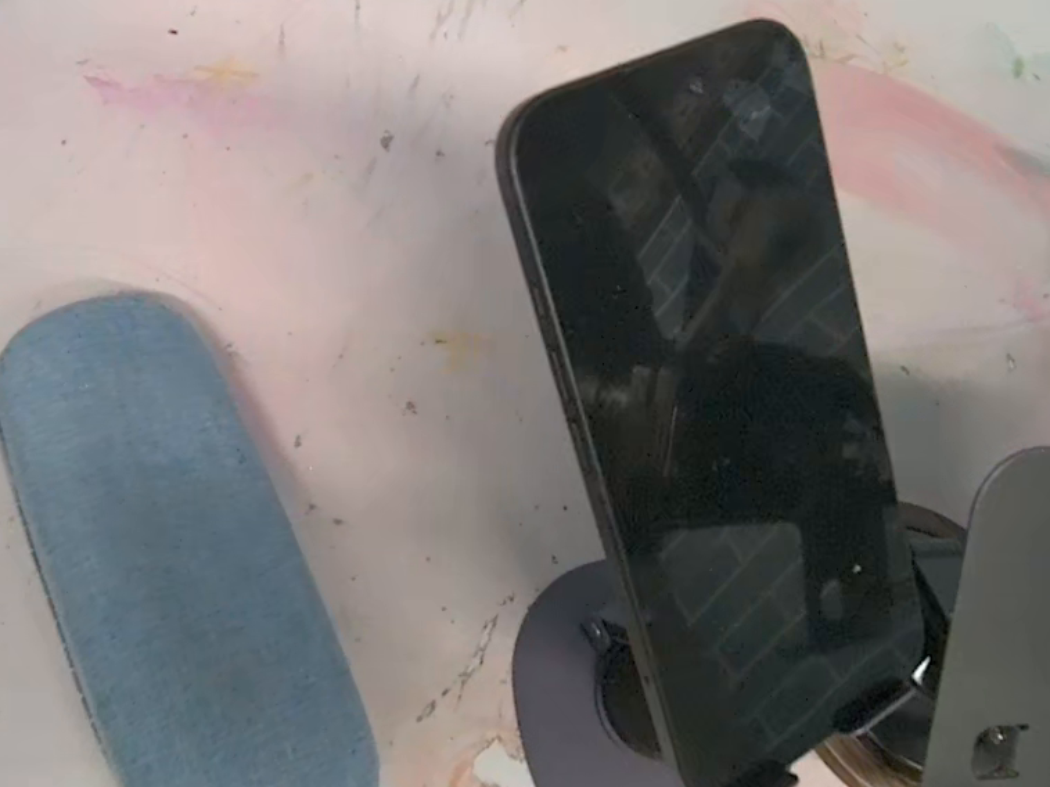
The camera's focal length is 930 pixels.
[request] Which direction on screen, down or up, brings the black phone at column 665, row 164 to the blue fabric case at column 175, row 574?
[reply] down
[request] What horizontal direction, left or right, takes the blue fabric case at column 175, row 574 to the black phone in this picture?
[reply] right
